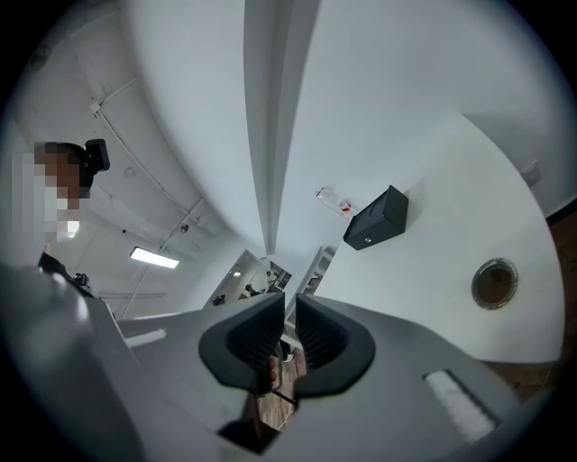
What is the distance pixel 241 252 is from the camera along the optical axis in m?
2.935

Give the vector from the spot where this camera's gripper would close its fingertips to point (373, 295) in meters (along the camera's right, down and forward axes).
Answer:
(0.222, 0.122, 0.193)

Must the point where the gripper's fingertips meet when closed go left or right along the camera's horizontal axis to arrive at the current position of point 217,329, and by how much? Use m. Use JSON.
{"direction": "left", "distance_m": 0.031}

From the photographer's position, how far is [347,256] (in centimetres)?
58.9

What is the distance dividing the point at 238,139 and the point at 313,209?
27.26 inches

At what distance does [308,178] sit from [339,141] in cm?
31.0

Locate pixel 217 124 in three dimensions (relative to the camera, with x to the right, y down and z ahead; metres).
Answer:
(-0.424, -0.600, 0.627)

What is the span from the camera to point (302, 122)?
1.739 ft

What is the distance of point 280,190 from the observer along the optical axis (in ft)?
3.497

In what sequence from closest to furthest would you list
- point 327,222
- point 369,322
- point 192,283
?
1. point 369,322
2. point 327,222
3. point 192,283

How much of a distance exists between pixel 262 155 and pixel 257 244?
202.7 cm

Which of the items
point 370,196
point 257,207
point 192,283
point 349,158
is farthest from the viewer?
point 192,283

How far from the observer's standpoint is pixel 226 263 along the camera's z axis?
2.783m

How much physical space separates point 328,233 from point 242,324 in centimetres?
114.2

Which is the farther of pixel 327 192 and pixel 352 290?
pixel 327 192

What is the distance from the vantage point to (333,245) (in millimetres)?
1279

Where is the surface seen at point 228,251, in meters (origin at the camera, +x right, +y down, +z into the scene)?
(-1.401, 0.531, 2.901)

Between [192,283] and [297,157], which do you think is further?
[192,283]

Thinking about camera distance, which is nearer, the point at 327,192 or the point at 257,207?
the point at 327,192

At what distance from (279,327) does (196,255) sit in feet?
11.303

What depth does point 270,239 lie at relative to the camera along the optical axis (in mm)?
2260

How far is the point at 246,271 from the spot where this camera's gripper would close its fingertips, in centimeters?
435.7

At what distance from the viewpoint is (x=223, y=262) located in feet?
9.151

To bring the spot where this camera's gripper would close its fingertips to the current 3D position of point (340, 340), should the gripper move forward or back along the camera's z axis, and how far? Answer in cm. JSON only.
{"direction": "back", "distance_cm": 4.9}

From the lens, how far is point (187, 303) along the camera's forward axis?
2288mm

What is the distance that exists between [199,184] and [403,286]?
230.6 cm

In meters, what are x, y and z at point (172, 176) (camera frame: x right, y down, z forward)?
(-1.631, -0.712, 1.473)
